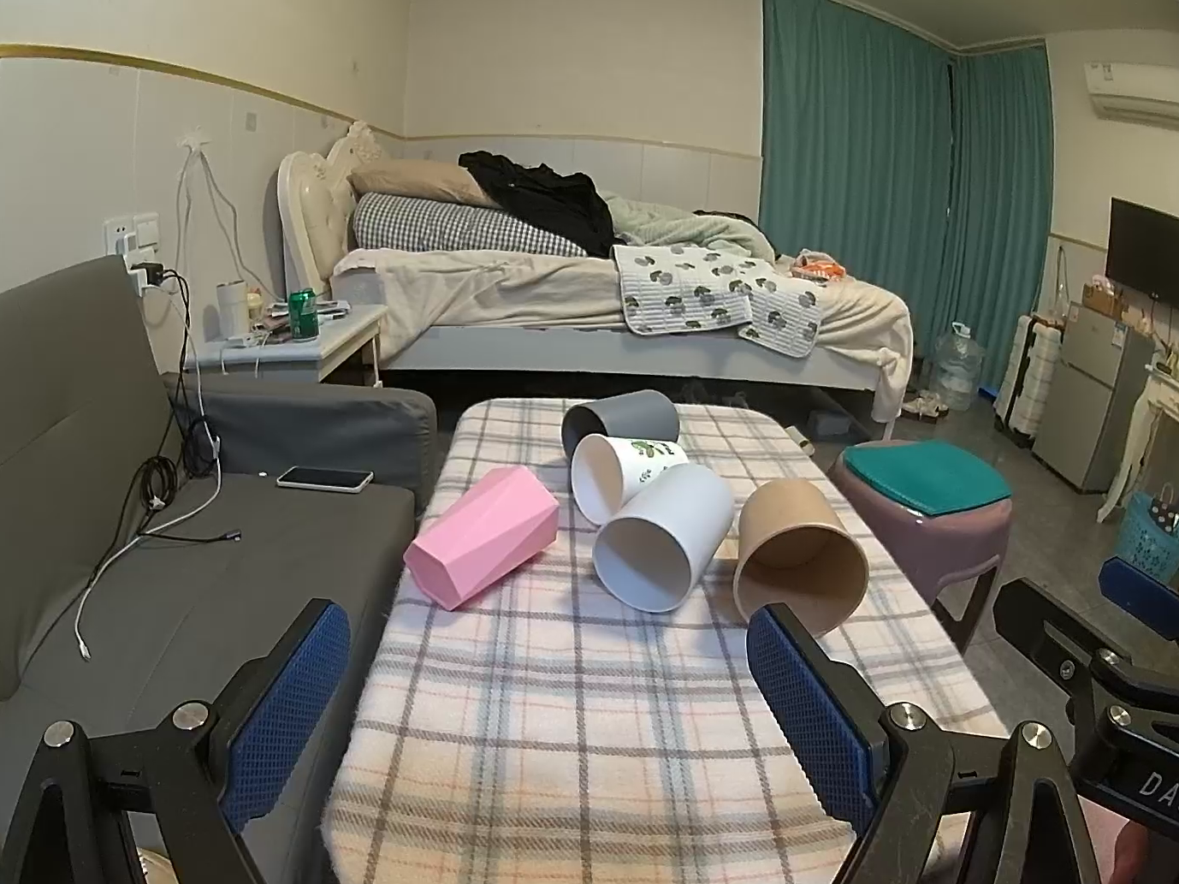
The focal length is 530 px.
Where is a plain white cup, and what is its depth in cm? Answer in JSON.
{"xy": [654, 548], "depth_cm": 35.6}
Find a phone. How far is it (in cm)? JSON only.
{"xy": [302, 475], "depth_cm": 85.9}
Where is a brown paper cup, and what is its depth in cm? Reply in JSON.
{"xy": [796, 556], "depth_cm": 35.4}
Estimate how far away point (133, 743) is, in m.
0.053
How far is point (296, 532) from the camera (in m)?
0.718
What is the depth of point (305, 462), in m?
0.872
